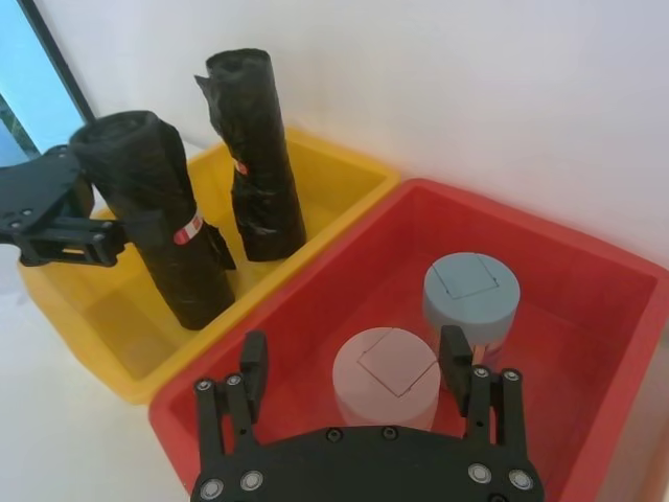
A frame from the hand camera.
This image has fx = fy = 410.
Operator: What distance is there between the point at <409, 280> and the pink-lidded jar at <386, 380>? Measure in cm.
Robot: About 15.3 cm
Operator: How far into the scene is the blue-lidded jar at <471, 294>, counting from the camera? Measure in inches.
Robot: About 8.4 in
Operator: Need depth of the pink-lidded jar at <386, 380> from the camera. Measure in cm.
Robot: About 18.4 cm
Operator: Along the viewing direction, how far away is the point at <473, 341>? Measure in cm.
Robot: About 21.1 cm
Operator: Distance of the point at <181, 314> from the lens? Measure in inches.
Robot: About 11.9 in
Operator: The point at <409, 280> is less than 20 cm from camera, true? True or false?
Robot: False
